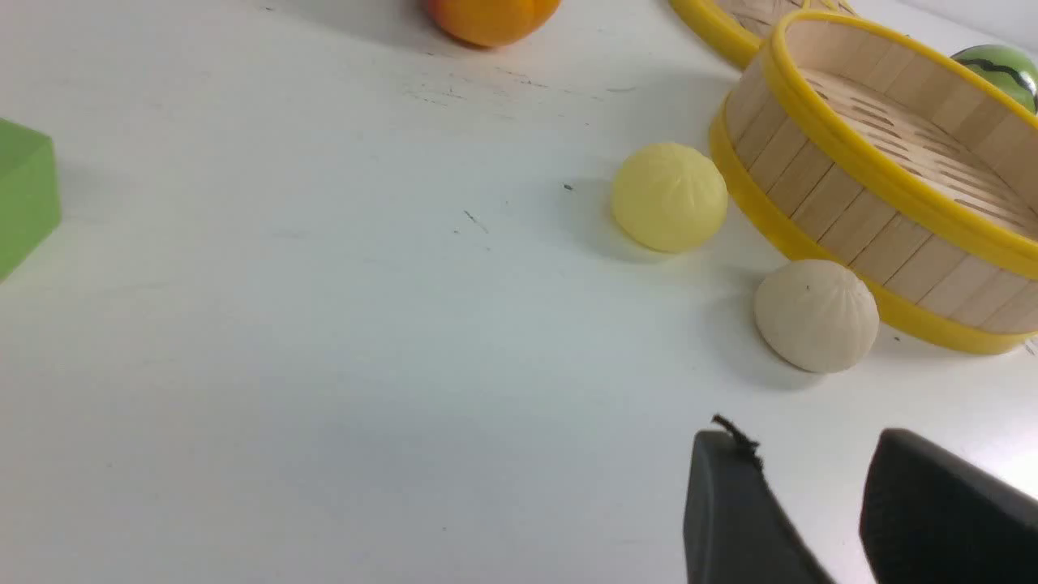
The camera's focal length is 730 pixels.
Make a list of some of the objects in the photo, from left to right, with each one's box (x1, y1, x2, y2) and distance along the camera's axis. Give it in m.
1. green box: [0, 119, 61, 281]; 0.216 m
2. yellow round sponge: [612, 144, 727, 252]; 0.318 m
3. round bamboo basket: [710, 11, 1038, 354]; 0.343 m
4. green striped object: [952, 45, 1038, 114]; 0.513 m

